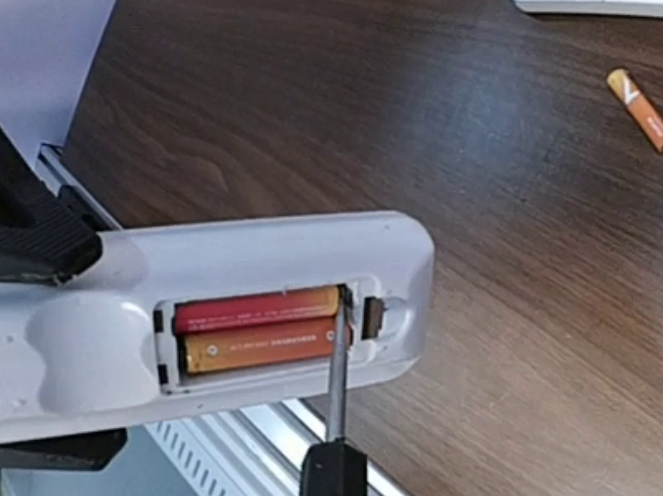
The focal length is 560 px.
How far from the camera would you say the point at (57, 485) is? Tell me briefly. Answer: Approximately 22.0 inches.
Give me the depth of the point at (447, 318). Tell me briefly. Answer: That's 11.3 inches.
Is the point at (57, 156) more distant from the camera than 20 inches? Return a boolean. Answer: True
What's the z-distance of the point at (50, 387) from the camera? Tell me briefly. Answer: 4.3 inches from the camera.
From this vantage point, how far off is the point at (518, 164)? Tell me briefly. Answer: It's about 10.7 inches away.
which is deeper the point at (268, 149) or the point at (467, 124)
Tell me briefly. Answer: Probably the point at (268, 149).
